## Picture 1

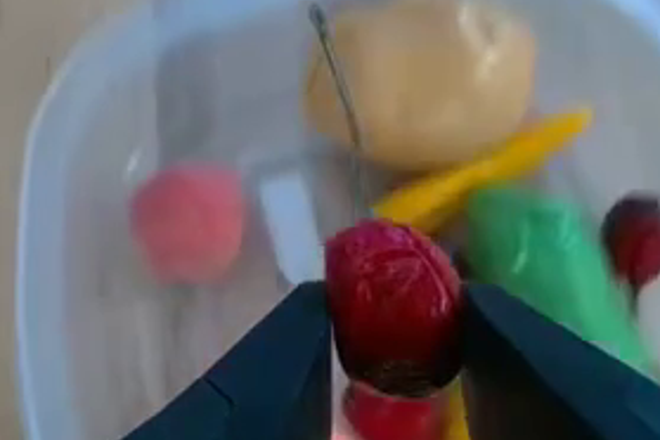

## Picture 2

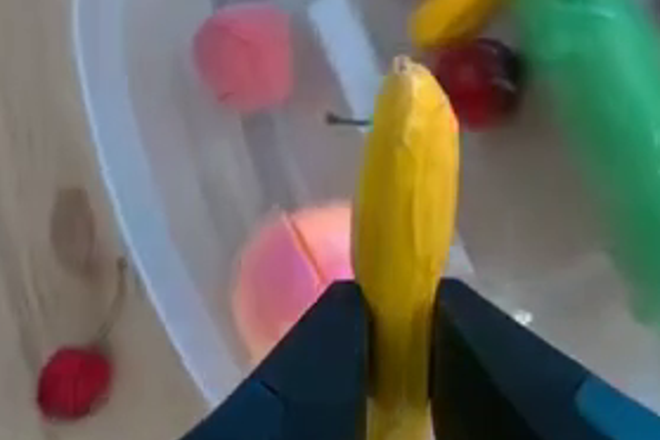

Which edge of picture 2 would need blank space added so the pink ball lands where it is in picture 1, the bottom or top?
Top.
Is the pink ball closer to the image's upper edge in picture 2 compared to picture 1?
Yes.
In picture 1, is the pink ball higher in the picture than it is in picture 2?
No.
